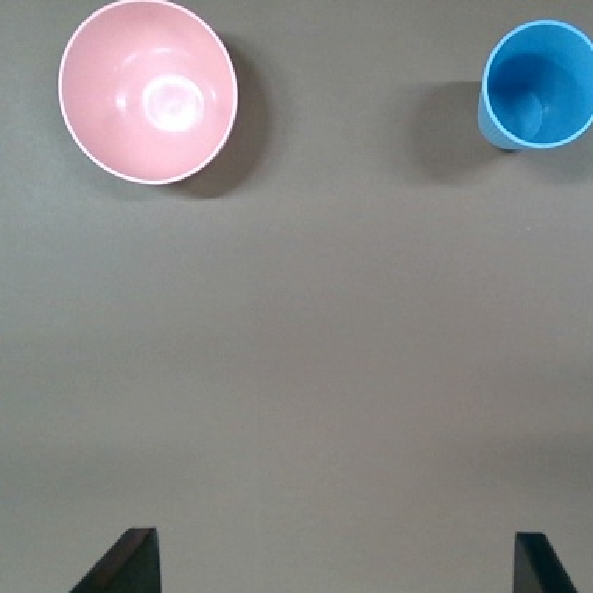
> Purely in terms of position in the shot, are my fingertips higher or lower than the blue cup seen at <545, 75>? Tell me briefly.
In the shot, the fingertips appear lower than the blue cup seen at <545, 75>.
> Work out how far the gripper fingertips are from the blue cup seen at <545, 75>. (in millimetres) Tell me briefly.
From the fingertips, the distance to the blue cup seen at <545, 75> comes to 416 millimetres.
